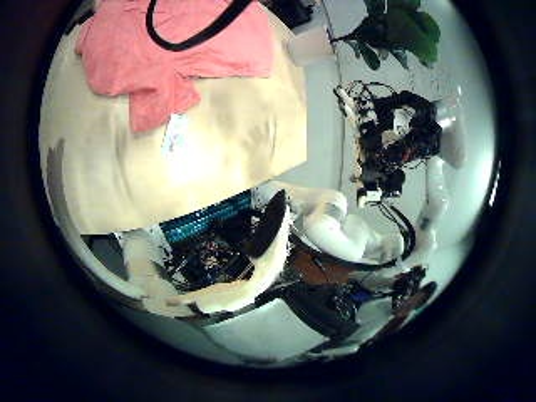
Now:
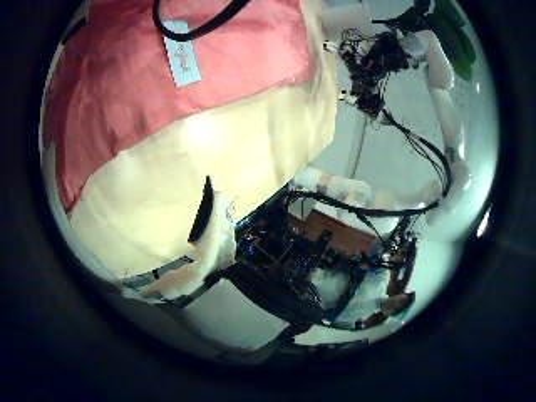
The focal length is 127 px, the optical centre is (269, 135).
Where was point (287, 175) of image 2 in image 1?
[242, 181]
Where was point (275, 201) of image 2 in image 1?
[234, 218]
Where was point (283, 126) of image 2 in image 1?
[235, 123]
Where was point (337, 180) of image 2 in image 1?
[303, 191]
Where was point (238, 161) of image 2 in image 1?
[180, 140]
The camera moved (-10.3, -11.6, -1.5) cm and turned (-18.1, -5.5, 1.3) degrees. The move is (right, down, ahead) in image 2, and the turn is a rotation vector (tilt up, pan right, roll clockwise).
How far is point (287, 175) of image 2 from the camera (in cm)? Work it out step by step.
In image 1: (242, 181)
Lens distortion: small
With the camera's turn undone = (242, 181) rotated by (18.1, 5.5, -1.3) degrees = (256, 139)
Parallax in y = 139 - 175 = -36 px
Pixels from centre = 139 - 135 = 4 px
Depth = (focal length · move down - pixels from centre · move ahead) / parallax = (127 · (-11.6) - 4 · (-1.5)) / (-36) = (-1473.2 - (-6)) / (-36) = -1467.2 / (-36) = 40.8 cm
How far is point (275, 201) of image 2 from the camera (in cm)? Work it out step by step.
In image 1: (234, 218)
Lens distortion: too large to triangulate
Depth by eye ≈ 49.0 cm
